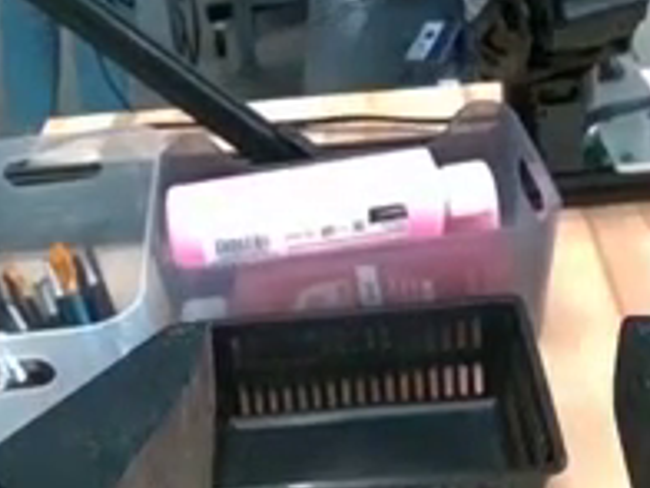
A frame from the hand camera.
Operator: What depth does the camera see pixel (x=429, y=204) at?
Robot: Looks like 51.3 cm.
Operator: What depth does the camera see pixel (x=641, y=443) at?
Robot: Looks like 10.0 cm.
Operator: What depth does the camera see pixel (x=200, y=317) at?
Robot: Looks like 52.8 cm.
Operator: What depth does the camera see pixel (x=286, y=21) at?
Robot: Looks like 237.3 cm.
